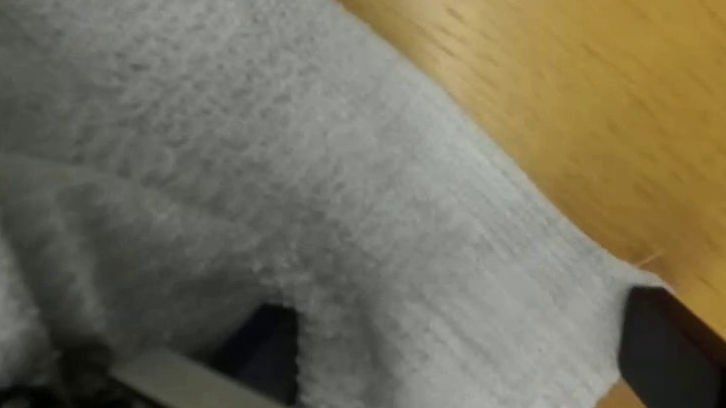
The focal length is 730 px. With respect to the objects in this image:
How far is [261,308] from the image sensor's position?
0.474 ft

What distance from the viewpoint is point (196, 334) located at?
148mm

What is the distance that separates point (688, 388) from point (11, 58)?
143 millimetres

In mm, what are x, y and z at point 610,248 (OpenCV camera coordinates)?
(57, 10, 174)

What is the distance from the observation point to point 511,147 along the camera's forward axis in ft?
0.539

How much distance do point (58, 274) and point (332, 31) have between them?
7.3cm

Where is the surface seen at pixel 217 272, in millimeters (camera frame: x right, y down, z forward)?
(-30, 14, 149)

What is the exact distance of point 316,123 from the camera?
152 millimetres

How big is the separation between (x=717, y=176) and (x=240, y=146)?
4.32 inches

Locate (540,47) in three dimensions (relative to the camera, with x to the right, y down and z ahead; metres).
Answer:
(0.038, -0.034, 0.160)

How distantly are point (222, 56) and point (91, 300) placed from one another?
0.179 feet

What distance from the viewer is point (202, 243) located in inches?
5.79

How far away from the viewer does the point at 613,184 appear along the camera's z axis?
17.0 cm

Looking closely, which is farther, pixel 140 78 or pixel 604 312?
pixel 604 312

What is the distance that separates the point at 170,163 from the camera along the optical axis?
0.476 ft

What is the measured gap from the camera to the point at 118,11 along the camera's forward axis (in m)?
0.140

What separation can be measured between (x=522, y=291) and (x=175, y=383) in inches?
3.49

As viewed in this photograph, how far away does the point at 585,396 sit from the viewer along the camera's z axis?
177 millimetres

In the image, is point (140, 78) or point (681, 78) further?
point (681, 78)

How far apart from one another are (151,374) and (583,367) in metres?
0.106
